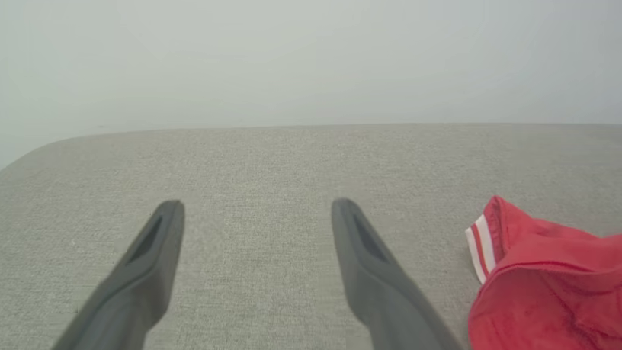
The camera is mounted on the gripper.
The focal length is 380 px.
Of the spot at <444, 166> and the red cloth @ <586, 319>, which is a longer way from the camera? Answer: The farther one is the spot at <444, 166>.
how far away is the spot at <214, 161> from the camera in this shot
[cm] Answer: It's about 40cm away.
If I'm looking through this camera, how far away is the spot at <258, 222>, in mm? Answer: Estimated at 304mm.
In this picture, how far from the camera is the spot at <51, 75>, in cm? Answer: Its depth is about 65cm.
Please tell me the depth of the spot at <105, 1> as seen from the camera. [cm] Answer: It's about 59cm away.
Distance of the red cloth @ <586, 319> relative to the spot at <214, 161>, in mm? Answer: I'd say 334mm.
